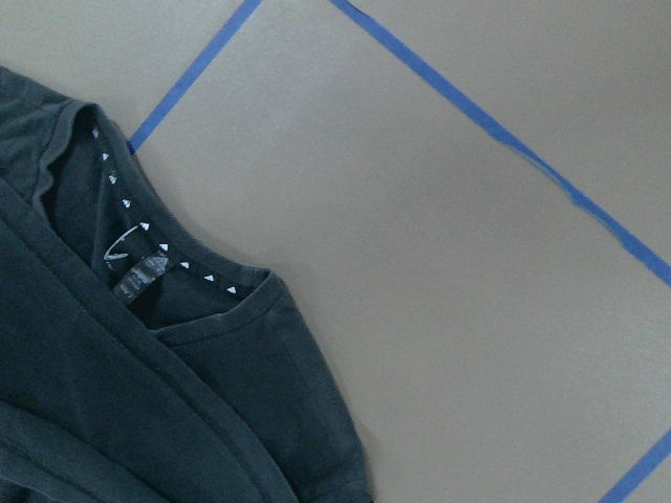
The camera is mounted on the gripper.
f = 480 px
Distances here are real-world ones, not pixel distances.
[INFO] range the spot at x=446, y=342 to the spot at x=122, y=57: 30.5 cm
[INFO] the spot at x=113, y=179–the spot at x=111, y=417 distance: 16.6 cm
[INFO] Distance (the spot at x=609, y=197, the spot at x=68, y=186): 36.1 cm
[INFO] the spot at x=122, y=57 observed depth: 35.0 cm
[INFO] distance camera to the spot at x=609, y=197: 31.0 cm
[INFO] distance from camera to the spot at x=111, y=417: 34.0 cm
